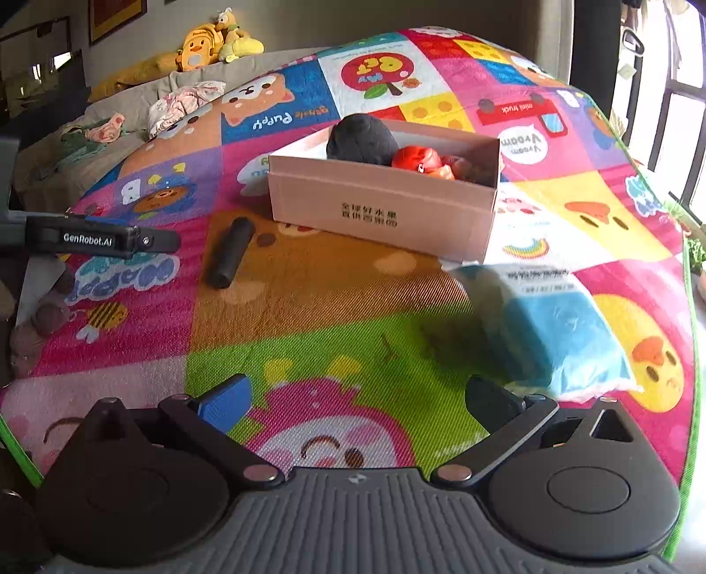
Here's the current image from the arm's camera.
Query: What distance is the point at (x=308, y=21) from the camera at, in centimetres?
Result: 103.6 centimetres
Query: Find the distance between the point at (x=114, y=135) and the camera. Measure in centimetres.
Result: 123.4 centimetres
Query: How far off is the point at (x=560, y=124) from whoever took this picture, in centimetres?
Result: 42.6 centimetres
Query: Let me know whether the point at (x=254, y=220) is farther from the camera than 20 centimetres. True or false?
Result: True
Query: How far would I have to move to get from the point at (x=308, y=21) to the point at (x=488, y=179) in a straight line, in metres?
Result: 1.327 metres
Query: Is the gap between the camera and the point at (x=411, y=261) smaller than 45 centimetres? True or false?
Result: True
